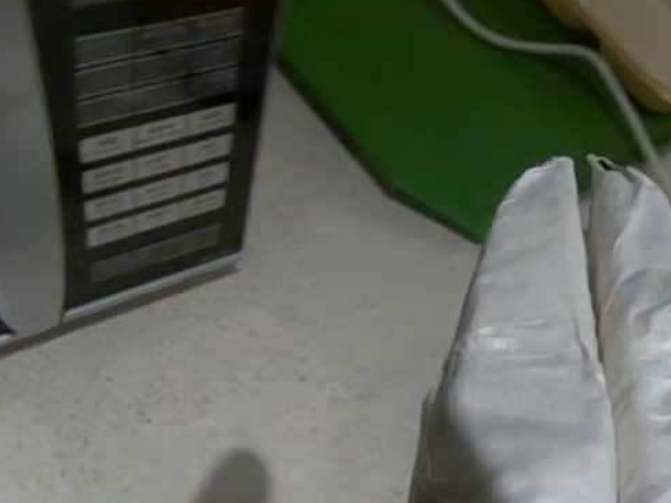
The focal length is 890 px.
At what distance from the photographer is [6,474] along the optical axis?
470mm

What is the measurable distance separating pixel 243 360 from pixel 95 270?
0.107 metres

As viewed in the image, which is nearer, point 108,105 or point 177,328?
point 108,105

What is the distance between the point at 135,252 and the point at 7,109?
12.8 cm

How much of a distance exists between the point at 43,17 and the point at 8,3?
0.043ft

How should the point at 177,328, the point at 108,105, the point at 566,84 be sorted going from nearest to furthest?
1. the point at 108,105
2. the point at 177,328
3. the point at 566,84

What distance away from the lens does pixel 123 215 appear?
431 millimetres

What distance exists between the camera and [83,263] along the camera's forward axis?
445 mm

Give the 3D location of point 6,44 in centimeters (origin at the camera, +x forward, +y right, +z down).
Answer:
(32.4, -10.9, -7.0)

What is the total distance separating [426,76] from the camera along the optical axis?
27.46 inches

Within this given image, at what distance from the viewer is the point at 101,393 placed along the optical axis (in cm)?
50.1

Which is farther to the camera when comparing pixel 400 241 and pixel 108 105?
pixel 400 241

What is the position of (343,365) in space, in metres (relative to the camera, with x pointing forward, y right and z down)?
(0.531, 0.007, 0.067)

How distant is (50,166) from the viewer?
1.239 ft

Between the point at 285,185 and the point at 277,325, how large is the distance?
0.352ft

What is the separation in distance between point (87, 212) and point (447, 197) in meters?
0.272

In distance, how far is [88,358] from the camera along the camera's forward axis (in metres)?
0.512

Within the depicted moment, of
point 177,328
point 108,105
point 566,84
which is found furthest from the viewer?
point 566,84

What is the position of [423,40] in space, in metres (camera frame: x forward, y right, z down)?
(0.723, 0.073, -0.172)

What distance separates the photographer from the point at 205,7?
355mm

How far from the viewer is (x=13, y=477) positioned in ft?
1.539

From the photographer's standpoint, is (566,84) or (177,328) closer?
(177,328)

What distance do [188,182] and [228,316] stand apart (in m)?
0.124
